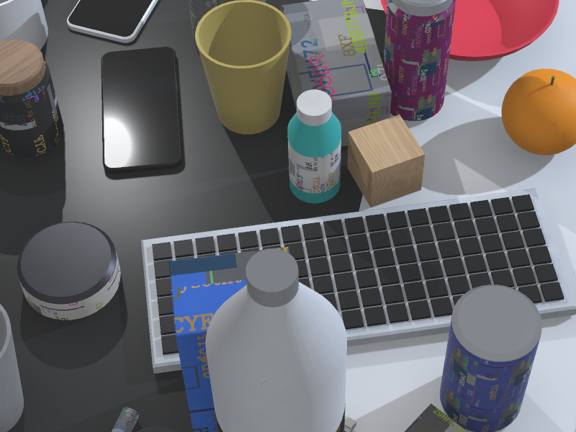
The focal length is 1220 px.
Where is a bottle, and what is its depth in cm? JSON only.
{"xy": [314, 148], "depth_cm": 105.1}
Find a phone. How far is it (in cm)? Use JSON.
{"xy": [140, 111], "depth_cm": 117.4}
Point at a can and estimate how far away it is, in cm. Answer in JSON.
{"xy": [69, 271], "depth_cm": 103.2}
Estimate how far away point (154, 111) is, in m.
1.173
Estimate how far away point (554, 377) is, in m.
1.001
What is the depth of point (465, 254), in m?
1.056
